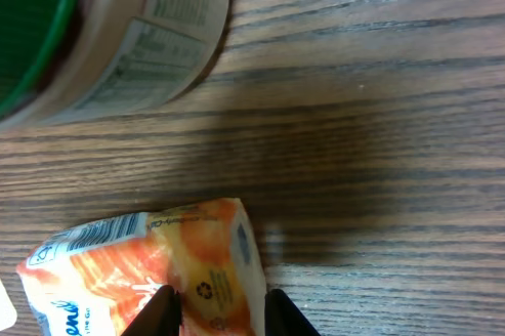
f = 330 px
Prompt: How far are you from the small barcode at (x=97, y=234)? Measure from the fingertips. I need it in centimeters. Tell me briefly.
Response: I'd put it at 4.6 cm.

